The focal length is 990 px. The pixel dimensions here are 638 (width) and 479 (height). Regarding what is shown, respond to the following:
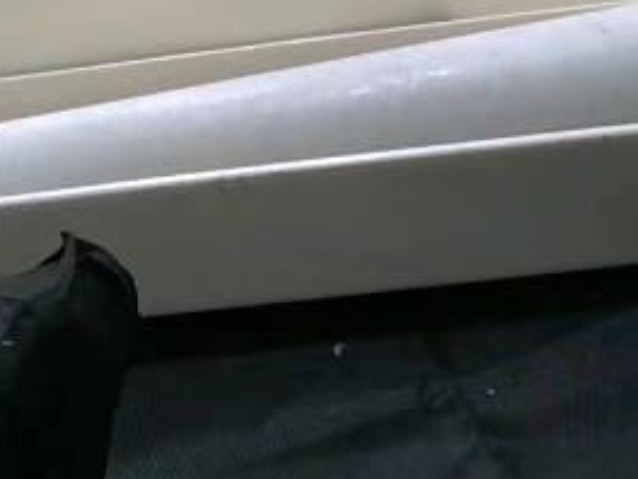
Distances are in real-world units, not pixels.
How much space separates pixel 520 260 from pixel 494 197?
16 mm

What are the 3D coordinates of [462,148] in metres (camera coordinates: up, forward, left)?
(0.017, 0.180, -0.027)

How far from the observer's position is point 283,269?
0.649 ft

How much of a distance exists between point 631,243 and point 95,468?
0.422 feet

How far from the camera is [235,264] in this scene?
0.198 meters

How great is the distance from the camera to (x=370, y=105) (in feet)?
0.630

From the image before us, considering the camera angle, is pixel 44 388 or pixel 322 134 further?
pixel 322 134

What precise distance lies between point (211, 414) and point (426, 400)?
0.041 m

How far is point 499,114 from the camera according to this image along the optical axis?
18.5cm

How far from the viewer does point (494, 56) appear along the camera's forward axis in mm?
192

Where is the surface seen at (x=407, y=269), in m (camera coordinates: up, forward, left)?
(-0.006, 0.196, -0.018)

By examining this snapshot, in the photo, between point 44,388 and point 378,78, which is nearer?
point 44,388

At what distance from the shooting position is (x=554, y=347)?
0.184m

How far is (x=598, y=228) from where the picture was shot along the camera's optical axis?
187 millimetres

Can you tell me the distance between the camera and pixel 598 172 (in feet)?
0.591

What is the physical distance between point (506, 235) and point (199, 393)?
66 millimetres

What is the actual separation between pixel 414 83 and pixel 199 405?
7.5 centimetres

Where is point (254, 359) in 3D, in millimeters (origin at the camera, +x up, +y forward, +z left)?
(-23, 197, 12)

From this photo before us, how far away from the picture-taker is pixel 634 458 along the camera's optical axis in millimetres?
163

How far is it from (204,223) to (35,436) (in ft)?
0.382

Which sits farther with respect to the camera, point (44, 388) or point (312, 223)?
point (312, 223)
